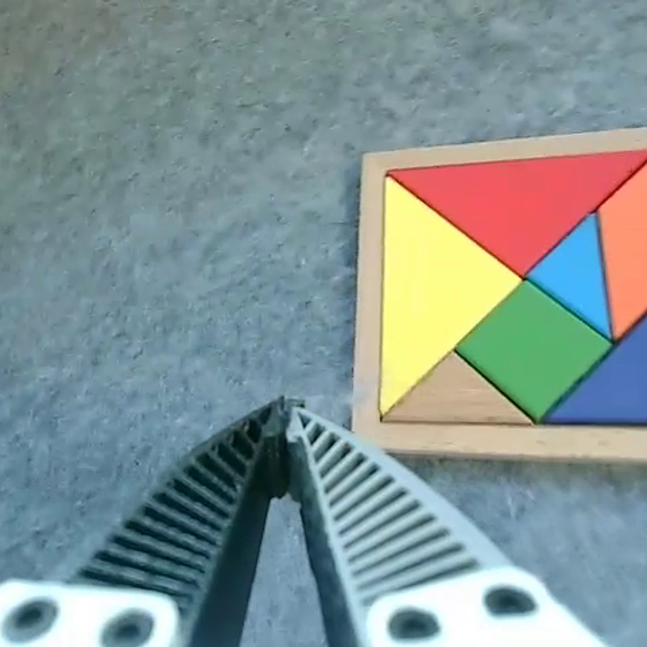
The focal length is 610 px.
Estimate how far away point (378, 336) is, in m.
0.21
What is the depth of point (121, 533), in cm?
8.8
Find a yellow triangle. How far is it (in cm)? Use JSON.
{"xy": [434, 291], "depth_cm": 21.3}
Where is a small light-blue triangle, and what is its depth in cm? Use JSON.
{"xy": [578, 275], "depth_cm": 20.4}
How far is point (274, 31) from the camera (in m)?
0.29
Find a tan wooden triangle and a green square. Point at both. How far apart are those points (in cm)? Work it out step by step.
Tan wooden triangle: at (453, 396), depth: about 19.8 cm
Green square: at (534, 349), depth: about 19.7 cm
Offset across the image: about 3.0 cm
Depth offset = 19.8 - 19.7 = 0.1 cm
Distance = sqrt(offset across the image^2 + depth offset^2) = sqrt(3.0^2 + 0.1^2) = 3.0 cm
